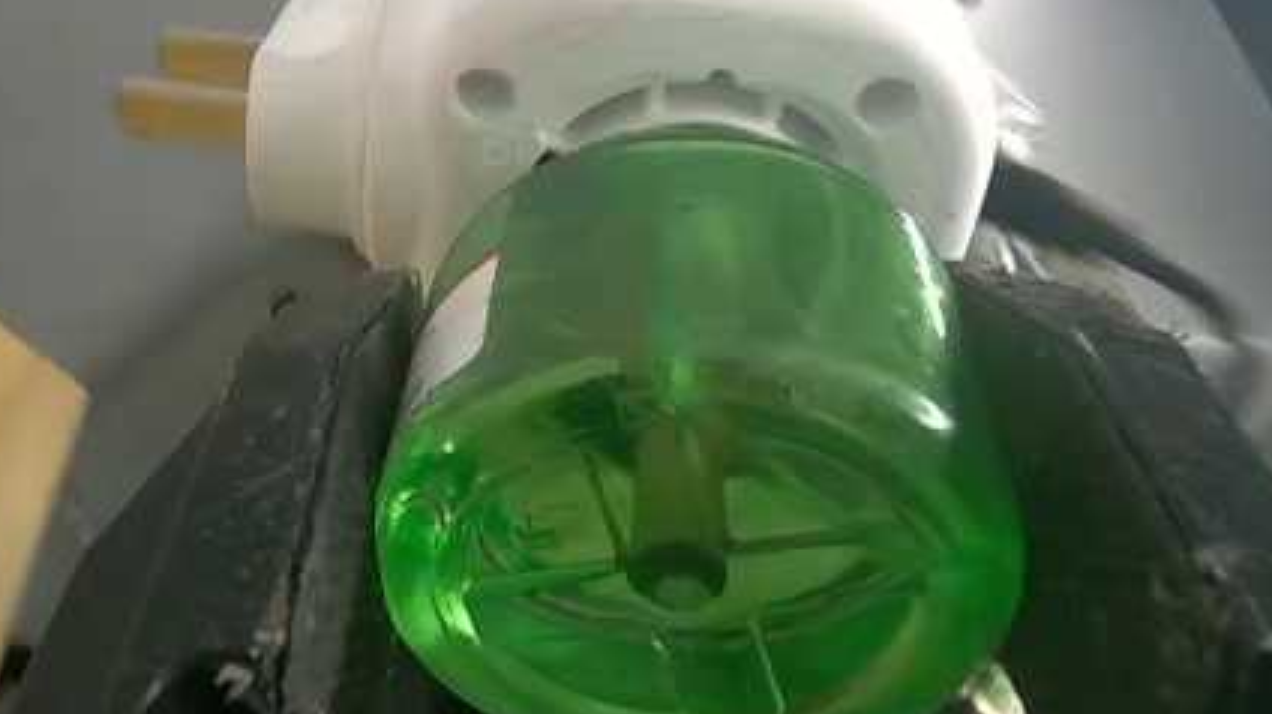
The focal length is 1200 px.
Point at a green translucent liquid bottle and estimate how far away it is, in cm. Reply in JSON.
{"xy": [703, 526], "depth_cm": 7.7}
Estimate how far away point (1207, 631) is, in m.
0.060
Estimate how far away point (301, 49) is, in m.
0.122
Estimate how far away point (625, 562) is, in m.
0.079
